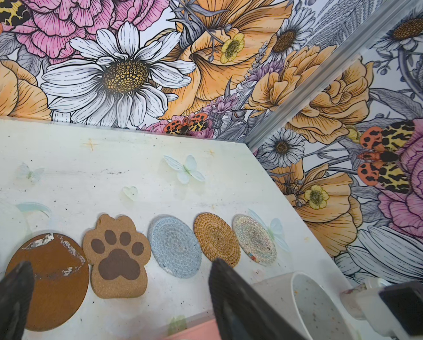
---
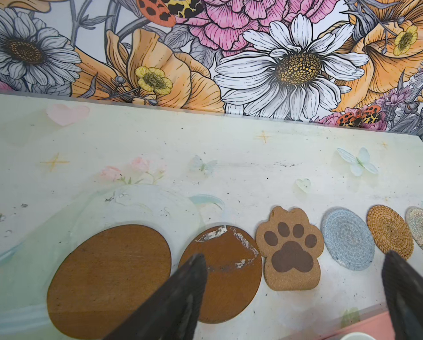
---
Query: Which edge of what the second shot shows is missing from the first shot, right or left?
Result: left
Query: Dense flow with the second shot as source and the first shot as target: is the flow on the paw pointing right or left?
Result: left
